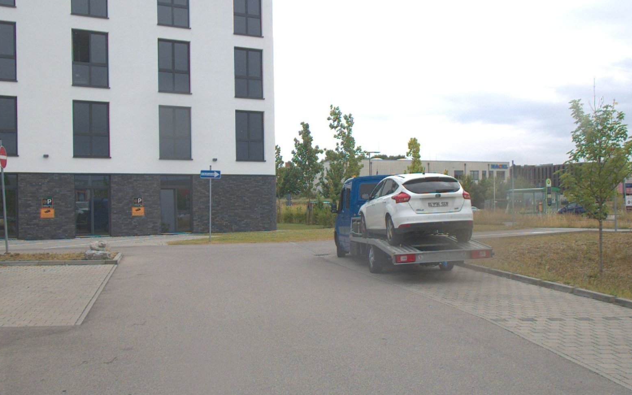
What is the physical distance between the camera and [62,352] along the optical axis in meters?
6.89

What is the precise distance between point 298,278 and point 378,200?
8.85 ft

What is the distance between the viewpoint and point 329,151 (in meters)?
38.7

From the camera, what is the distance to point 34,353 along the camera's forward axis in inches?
265

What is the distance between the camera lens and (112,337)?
7593 mm

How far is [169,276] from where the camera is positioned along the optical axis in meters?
14.4

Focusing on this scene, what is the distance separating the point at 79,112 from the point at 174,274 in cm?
1881

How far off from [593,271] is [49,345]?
17141 millimetres

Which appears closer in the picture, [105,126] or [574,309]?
[574,309]

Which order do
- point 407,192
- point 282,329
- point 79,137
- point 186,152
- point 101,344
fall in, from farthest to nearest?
point 186,152
point 79,137
point 407,192
point 282,329
point 101,344

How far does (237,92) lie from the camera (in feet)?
115

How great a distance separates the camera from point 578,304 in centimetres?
1043

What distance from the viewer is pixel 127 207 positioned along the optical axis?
31.4 m

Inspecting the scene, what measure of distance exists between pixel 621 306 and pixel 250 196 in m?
25.9

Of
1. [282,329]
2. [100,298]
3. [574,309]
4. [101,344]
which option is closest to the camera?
[101,344]

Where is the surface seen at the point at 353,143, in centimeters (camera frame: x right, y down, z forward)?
(225, -308, 3918)

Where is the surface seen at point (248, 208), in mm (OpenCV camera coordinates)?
(-3556, 566, 34634)

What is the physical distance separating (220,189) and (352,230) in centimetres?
1757

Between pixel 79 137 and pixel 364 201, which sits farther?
pixel 79 137

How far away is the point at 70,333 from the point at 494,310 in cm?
594

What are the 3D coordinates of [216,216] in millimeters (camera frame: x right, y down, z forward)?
(-5123, 931, 33692)

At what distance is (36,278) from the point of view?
14.0 meters

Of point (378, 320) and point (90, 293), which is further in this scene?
point (90, 293)
